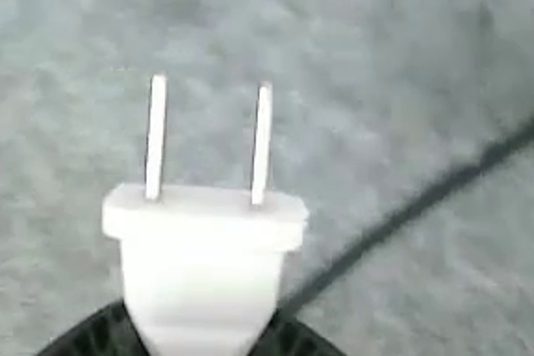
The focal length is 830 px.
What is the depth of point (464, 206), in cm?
24.1
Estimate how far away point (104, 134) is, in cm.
23.2
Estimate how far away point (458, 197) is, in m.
0.241
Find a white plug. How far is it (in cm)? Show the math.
Location: (203, 249)
Edge pixels: (121, 250), (276, 301)
Span in pixels = sqrt((276 - 121)**2 + (301 - 250)**2) = 163 px
Actual span ~ 2.3 cm
Depth = focal length * actual span / span in pixels = 830 * 2.3 / 163 = 11.7 cm
